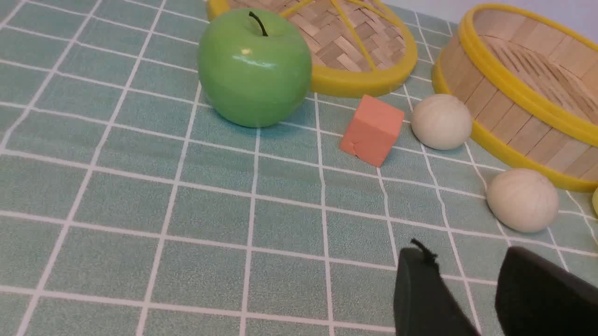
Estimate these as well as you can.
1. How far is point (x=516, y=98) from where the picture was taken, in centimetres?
36.1 cm.
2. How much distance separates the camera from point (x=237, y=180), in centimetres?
27.7 cm.
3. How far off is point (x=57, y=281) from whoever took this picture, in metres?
0.199 m.
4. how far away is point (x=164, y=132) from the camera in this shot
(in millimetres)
286 mm.
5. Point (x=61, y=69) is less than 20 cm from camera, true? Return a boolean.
False
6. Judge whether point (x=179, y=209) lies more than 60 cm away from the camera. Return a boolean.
False
